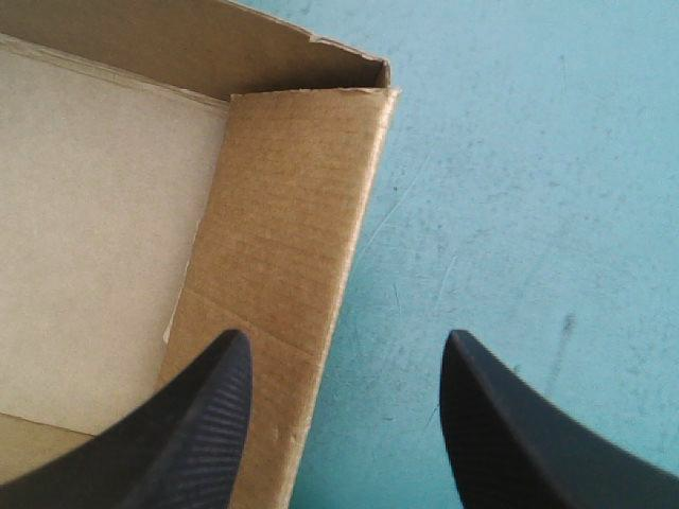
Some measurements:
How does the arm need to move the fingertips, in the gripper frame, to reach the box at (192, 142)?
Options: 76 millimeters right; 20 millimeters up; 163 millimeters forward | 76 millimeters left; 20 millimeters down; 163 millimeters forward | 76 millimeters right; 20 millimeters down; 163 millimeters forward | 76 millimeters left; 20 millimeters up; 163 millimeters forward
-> 76 millimeters left; 20 millimeters up; 163 millimeters forward
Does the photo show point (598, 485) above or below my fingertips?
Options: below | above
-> below
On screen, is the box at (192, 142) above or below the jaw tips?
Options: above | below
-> above
